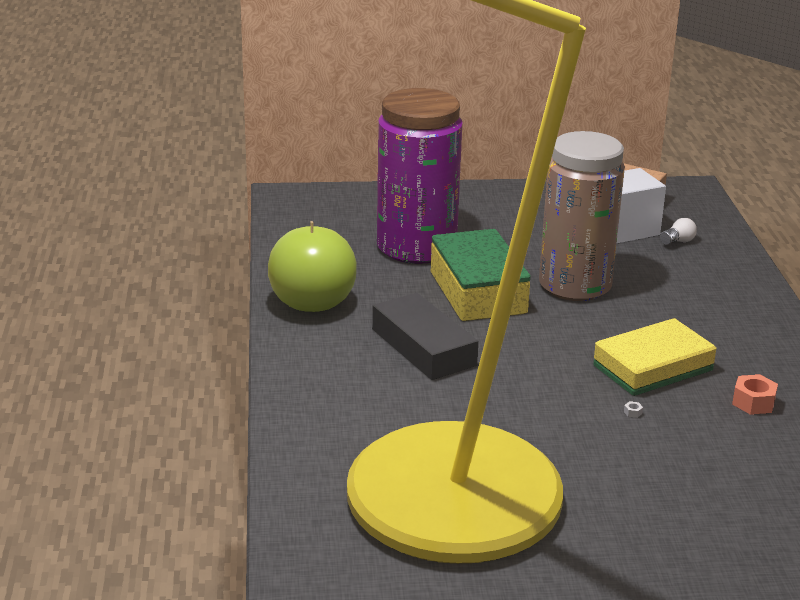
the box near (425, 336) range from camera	118.2 centimeters
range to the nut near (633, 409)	112.6 centimeters
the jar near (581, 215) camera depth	124.5 centimeters
